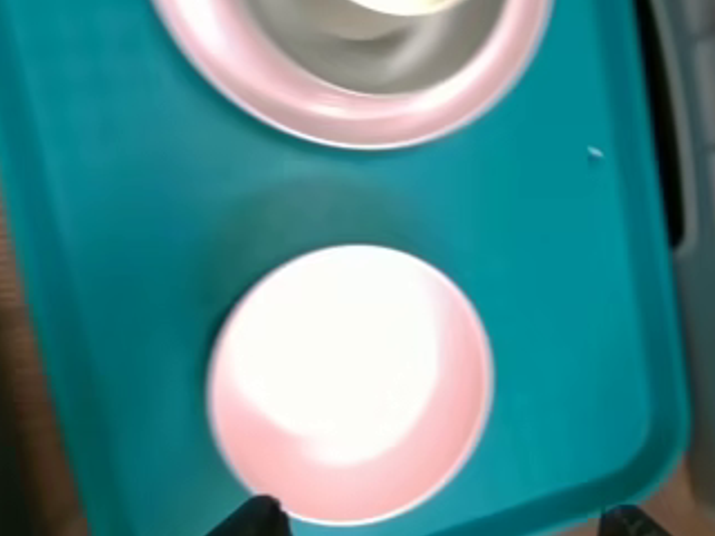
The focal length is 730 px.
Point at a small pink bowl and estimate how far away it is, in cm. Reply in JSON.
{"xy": [351, 362], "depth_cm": 34.9}
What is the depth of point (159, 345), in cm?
32.6
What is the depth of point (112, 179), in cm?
31.5
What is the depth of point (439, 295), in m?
0.328
